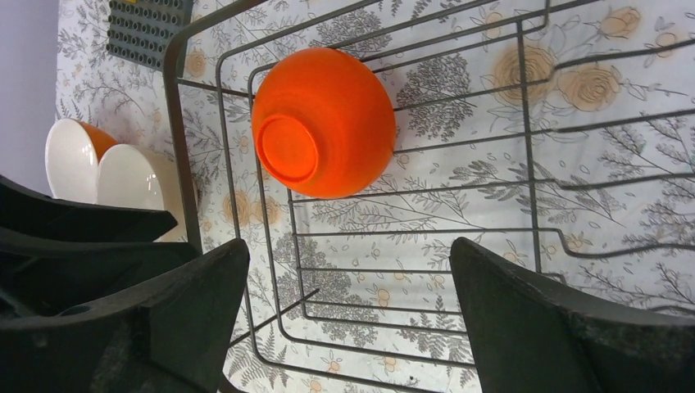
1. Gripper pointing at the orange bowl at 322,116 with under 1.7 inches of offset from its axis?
Yes
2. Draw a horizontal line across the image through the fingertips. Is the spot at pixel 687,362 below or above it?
Below
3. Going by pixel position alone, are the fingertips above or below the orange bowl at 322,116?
Below
